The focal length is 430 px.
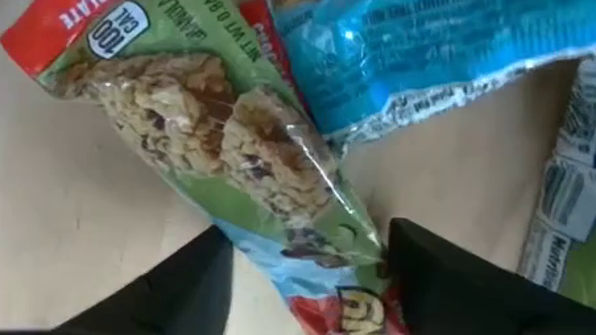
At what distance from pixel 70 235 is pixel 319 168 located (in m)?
0.07

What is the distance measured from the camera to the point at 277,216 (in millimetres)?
85

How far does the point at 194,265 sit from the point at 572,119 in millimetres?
88

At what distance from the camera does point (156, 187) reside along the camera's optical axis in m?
0.10

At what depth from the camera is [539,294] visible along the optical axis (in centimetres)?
7.0

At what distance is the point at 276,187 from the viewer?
0.08 m

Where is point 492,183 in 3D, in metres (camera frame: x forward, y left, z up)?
(0.111, -0.049, -0.004)

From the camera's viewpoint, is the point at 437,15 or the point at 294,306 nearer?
the point at 437,15

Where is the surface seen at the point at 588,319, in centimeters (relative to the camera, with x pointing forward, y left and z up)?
(6.3, -4.2, -2.2)

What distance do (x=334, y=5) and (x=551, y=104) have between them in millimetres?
62

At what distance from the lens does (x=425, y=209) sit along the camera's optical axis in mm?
112

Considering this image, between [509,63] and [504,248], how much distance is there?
0.202 ft

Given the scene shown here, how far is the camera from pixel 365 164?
4.19 inches

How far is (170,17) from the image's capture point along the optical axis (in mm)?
77

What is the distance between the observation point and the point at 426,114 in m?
0.09

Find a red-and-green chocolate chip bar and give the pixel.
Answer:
(216, 119)

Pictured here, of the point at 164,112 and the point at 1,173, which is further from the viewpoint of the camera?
the point at 1,173
